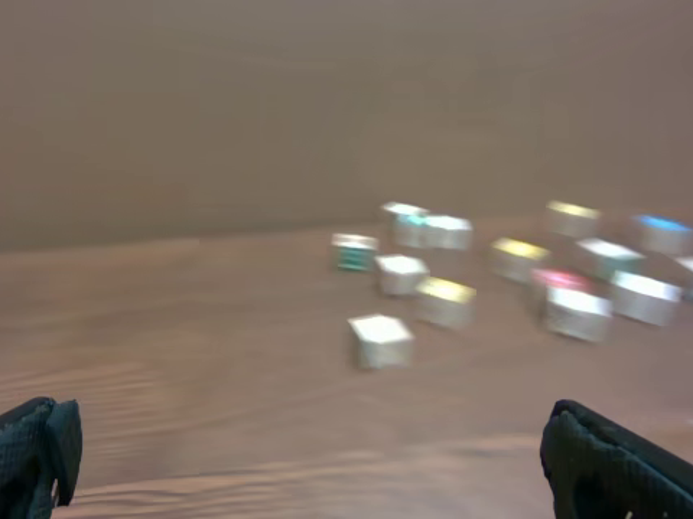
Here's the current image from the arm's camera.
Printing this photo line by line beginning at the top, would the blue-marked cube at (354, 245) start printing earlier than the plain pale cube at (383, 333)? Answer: Yes.
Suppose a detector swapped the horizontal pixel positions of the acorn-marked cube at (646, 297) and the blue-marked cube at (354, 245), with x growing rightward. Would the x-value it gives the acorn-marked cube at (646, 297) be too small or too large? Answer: Too small.
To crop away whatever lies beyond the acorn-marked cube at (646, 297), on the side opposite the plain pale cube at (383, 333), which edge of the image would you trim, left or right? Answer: Right.
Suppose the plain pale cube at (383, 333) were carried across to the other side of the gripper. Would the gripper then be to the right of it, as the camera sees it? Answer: Yes.
